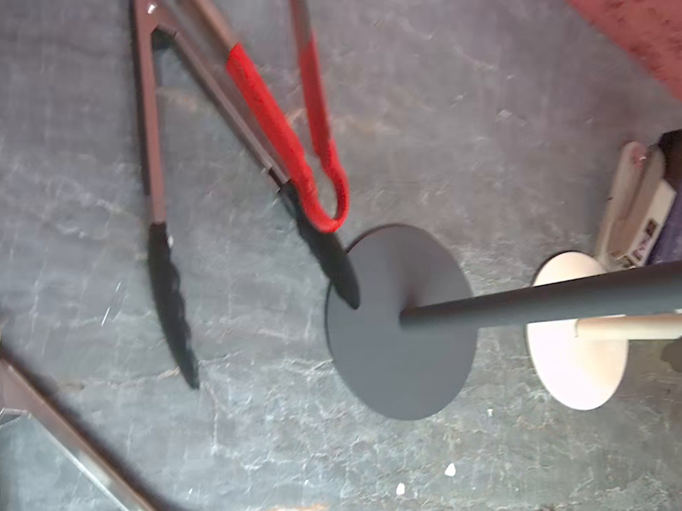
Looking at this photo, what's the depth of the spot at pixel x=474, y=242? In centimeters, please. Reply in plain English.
The image puts the spot at pixel x=474, y=242 at a depth of 41.2 cm.
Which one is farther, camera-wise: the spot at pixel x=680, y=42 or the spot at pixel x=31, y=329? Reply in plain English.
Depth comparison of the spot at pixel x=680, y=42 and the spot at pixel x=31, y=329: the farther is the spot at pixel x=680, y=42.
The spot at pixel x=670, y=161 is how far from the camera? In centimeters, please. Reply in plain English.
From the viewpoint of this photo, the spot at pixel x=670, y=161 is 47.9 cm away.
